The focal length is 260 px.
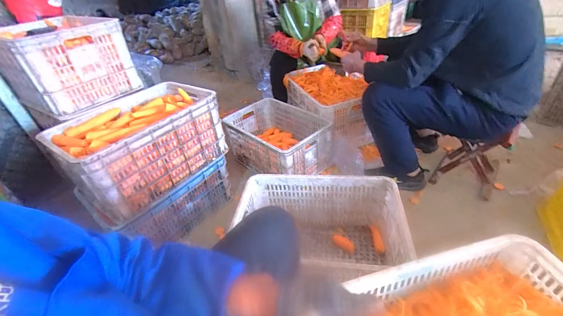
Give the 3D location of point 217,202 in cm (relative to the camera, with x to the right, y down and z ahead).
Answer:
(-30.4, 21.3, 123.7)

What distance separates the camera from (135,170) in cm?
86.3

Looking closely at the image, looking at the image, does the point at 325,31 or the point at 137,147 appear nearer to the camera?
the point at 137,147

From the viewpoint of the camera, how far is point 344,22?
218.5 cm

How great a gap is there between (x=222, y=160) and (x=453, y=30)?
979 millimetres

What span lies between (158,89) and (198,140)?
1.172 feet

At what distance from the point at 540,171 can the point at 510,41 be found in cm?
100.1

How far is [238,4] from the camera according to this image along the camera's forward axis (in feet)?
7.375

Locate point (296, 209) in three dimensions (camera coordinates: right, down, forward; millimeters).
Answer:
(61, 212, 1080)

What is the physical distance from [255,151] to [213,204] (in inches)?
12.95

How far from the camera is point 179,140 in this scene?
96.6 cm

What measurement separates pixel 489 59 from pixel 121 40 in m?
1.390

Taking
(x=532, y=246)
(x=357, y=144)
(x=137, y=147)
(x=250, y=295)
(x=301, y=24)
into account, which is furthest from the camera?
(x=301, y=24)

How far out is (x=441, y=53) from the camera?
0.888m

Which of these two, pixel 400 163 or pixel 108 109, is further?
pixel 400 163

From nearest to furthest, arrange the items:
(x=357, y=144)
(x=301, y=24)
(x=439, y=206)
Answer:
1. (x=439, y=206)
2. (x=357, y=144)
3. (x=301, y=24)

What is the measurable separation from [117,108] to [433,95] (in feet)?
4.082

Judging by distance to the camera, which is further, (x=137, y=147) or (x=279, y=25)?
(x=279, y=25)

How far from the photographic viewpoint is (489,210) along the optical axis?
47.84 inches

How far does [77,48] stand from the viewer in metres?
0.986

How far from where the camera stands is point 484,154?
1.272 meters

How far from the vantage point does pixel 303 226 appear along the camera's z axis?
1124 millimetres

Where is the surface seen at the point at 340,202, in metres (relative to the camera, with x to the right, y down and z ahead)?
(0.229, 0.175, 1.019)
